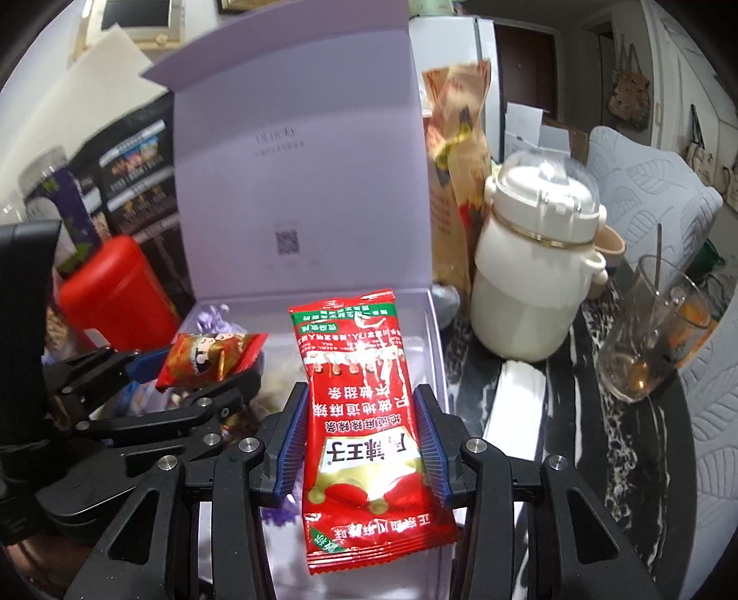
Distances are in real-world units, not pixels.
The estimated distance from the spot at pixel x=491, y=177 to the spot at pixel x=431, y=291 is ten centimetres.
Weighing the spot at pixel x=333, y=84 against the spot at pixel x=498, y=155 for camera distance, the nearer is the spot at pixel x=333, y=84.
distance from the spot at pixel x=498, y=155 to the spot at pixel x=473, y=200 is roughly sixty-seven centimetres
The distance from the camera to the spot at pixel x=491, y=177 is seventeen centimetres.
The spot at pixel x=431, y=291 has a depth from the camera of twenty-two centimetres.
